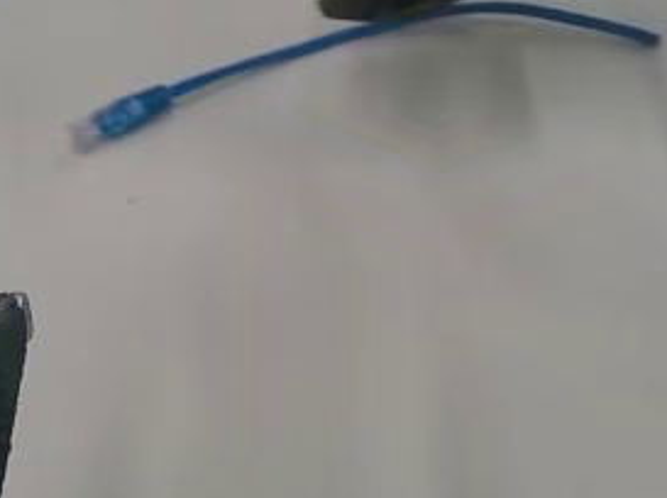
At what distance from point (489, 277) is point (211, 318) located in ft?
0.281

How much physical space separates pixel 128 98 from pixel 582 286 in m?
0.186

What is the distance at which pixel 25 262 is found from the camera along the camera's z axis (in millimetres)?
317

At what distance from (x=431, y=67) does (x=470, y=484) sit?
196 millimetres

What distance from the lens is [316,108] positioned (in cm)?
37.1

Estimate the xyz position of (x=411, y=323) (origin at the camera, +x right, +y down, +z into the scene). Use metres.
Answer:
(0.023, 0.022, 0.285)

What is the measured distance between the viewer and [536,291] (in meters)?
0.292

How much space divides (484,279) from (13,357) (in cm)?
21.4

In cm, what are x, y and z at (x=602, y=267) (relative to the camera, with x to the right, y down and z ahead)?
(8.1, 0.6, 29.7)

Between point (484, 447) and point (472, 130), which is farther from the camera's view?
point (472, 130)

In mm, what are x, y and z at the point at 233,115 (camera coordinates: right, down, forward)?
(-39, -52, 372)

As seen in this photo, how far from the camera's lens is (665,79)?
371 mm

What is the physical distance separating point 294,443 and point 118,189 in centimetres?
13.2

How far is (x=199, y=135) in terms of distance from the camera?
14.31 inches

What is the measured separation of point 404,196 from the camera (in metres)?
0.328

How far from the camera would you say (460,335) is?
0.281m

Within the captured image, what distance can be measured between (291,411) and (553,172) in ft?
0.432

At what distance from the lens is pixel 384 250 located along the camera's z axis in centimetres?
30.9

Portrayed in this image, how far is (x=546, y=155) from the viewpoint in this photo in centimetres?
34.0
